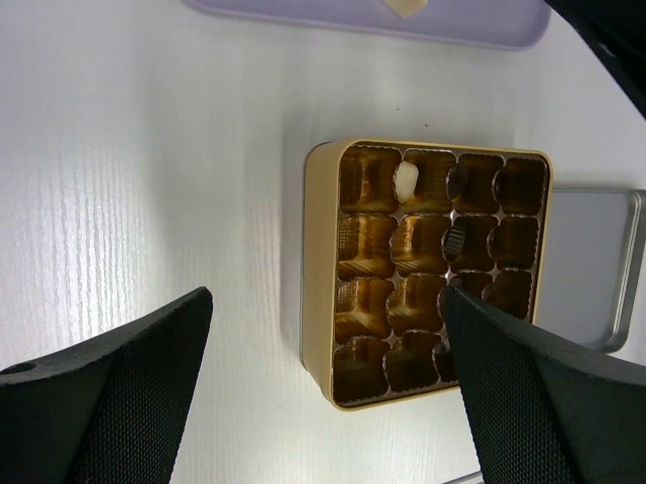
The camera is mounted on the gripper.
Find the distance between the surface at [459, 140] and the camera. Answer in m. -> Roughly 0.332 m from the viewpoint.
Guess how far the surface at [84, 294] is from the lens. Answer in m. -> About 0.245 m from the camera.
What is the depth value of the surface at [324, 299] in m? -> It's about 0.253 m away.
